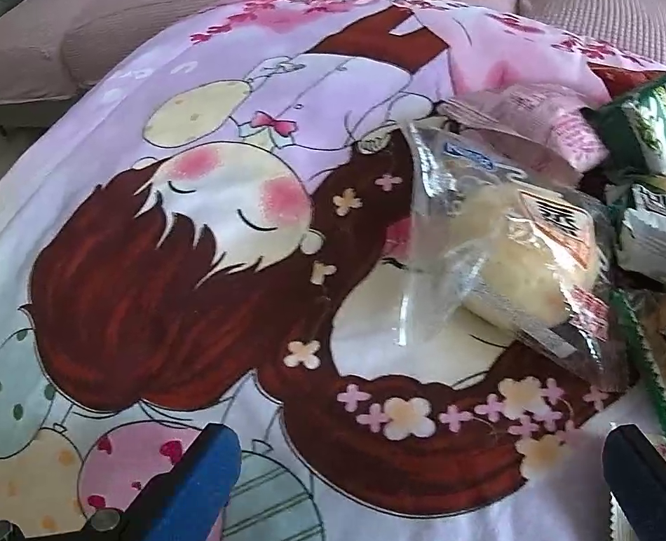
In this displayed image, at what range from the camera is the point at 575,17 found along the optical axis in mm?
348

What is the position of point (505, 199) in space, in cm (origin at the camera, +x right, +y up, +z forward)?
(5.4, 2.3, 12.7)

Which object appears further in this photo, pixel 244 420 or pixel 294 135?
pixel 294 135

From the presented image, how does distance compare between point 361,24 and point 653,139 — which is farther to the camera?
point 361,24

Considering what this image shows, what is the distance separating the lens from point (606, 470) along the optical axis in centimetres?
8.7

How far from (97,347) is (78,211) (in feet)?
0.279

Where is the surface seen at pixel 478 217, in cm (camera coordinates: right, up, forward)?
(4.4, 1.7, 12.6)

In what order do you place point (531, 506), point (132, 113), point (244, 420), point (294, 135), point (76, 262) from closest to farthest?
point (531, 506)
point (244, 420)
point (76, 262)
point (294, 135)
point (132, 113)

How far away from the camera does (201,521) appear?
84mm

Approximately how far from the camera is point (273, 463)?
0.437 feet

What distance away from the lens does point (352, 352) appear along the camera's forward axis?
0.505ft

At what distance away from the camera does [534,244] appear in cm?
12.0

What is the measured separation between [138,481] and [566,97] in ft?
0.760

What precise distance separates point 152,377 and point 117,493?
4.7 centimetres

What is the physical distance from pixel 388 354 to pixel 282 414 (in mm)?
44

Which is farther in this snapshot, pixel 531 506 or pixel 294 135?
pixel 294 135

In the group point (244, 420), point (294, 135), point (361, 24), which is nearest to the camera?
point (244, 420)

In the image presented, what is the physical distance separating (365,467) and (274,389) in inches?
1.65

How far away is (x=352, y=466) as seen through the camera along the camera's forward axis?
130mm

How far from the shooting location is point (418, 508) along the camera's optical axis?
119mm

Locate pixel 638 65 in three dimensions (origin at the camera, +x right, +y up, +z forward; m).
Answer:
(0.239, 0.179, 0.260)

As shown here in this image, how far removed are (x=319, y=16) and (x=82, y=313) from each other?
0.277 meters

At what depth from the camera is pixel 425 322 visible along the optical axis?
4.90 inches
